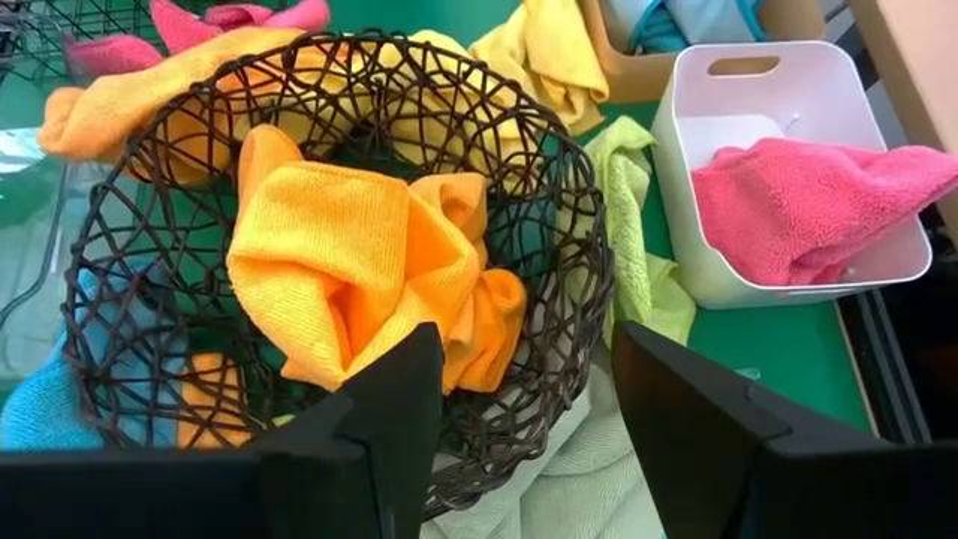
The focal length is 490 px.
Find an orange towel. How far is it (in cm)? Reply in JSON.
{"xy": [357, 261], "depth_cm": 24.8}
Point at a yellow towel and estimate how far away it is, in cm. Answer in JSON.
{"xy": [536, 47], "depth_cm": 40.7}
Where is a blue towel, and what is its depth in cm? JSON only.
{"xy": [41, 424], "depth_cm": 22.8}
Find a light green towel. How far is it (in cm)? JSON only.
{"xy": [617, 144], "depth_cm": 32.3}
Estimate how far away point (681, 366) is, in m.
0.079
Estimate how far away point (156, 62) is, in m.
0.360
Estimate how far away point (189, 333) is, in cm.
33.4
